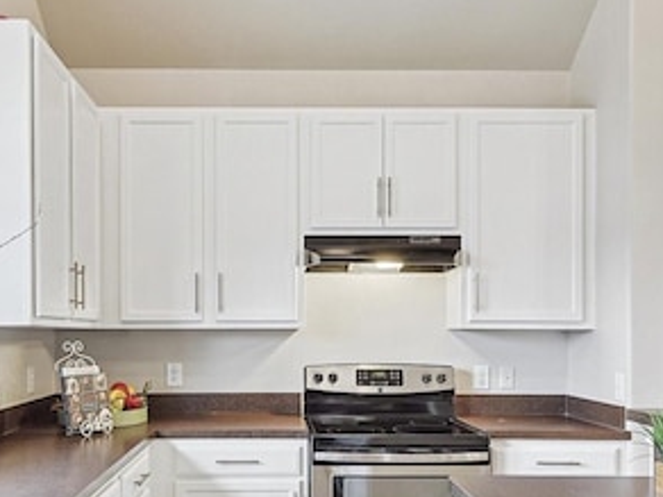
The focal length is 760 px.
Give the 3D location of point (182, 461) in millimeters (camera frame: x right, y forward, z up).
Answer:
(-614, 3034, -878)

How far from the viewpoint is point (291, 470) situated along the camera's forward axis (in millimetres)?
3057

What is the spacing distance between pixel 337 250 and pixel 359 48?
1.03m

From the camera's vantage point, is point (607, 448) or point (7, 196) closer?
point (7, 196)

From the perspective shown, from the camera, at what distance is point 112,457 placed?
2393mm

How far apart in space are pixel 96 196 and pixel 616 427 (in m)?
2.40

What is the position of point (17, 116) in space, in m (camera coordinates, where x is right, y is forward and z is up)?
(-1.02, 2.46, 0.42)

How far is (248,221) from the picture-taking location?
3444mm

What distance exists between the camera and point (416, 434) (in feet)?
10.3

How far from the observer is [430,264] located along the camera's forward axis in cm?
349

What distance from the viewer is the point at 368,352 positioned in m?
3.78

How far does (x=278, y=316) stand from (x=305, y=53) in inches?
50.7

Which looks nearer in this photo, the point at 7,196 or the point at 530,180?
the point at 7,196

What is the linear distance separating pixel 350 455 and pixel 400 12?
1987 millimetres

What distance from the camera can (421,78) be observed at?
392 centimetres

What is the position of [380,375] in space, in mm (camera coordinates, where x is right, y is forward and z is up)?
(228, 3655, -615)

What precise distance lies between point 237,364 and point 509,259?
1374 mm

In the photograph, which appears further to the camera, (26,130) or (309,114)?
(309,114)

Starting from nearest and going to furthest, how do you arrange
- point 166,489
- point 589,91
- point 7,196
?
point 7,196, point 166,489, point 589,91

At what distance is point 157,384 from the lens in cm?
366

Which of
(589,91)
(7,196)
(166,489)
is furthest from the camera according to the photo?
(589,91)

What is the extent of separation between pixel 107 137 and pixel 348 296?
1360 millimetres

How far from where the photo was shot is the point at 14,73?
2.47 m
